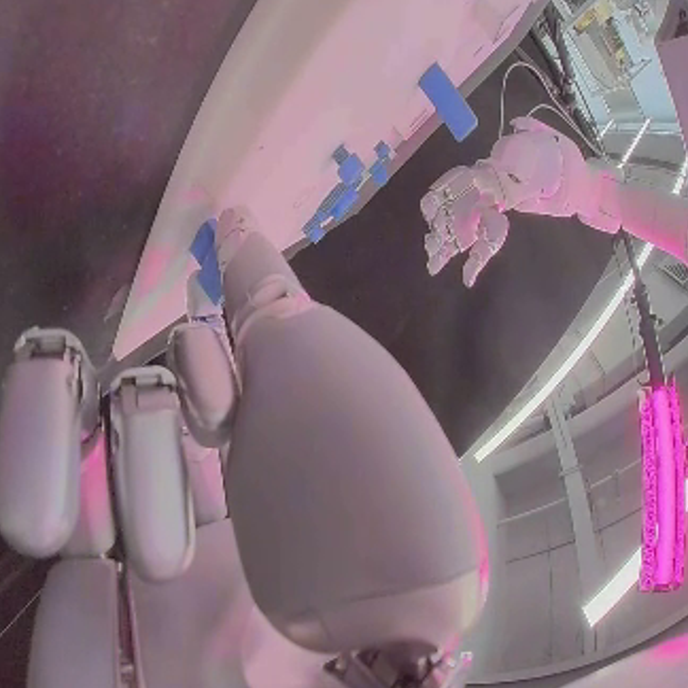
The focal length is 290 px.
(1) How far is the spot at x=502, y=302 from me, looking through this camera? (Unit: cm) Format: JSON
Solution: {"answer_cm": 119.3}
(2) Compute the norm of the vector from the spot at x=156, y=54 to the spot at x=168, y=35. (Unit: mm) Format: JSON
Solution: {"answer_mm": 4}
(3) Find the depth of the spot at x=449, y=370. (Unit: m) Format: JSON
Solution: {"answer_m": 1.261}
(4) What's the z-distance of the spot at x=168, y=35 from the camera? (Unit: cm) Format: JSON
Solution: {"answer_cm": 3.8}
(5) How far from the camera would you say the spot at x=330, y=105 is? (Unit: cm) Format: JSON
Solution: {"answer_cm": 8.7}
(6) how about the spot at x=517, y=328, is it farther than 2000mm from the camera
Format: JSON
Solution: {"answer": false}
